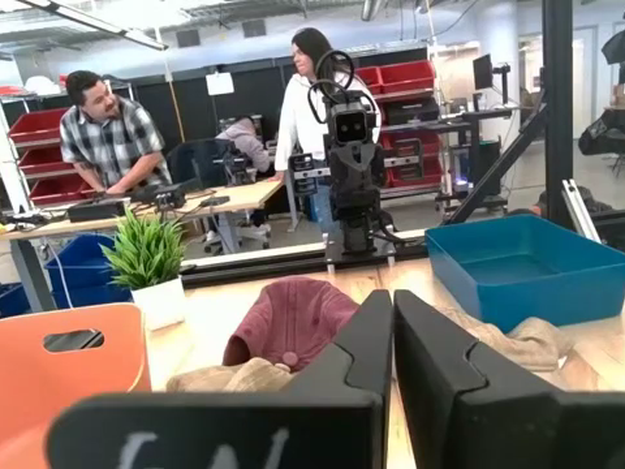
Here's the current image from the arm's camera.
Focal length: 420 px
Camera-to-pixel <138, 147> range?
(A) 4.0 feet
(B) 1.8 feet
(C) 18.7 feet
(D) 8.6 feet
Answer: D
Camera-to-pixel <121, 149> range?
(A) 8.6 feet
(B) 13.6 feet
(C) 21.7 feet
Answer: A
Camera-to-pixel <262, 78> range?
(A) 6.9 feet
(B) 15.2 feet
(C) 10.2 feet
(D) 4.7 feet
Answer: B
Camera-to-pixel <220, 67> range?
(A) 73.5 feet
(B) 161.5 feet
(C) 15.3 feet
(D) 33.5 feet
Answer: C
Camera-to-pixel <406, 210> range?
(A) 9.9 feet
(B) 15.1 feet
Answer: B
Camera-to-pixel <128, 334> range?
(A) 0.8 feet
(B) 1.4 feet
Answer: B
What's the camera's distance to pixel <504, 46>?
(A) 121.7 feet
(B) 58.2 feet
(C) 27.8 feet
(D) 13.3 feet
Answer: D
